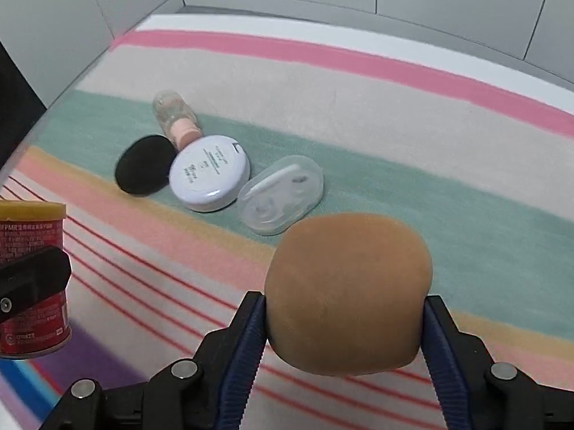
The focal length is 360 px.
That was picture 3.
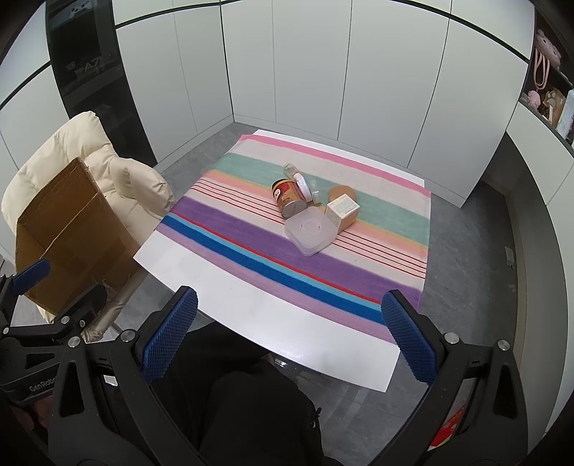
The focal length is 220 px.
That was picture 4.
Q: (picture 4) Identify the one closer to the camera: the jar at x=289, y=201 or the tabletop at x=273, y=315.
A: the tabletop
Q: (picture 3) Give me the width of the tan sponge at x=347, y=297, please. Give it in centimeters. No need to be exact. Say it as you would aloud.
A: five centimetres
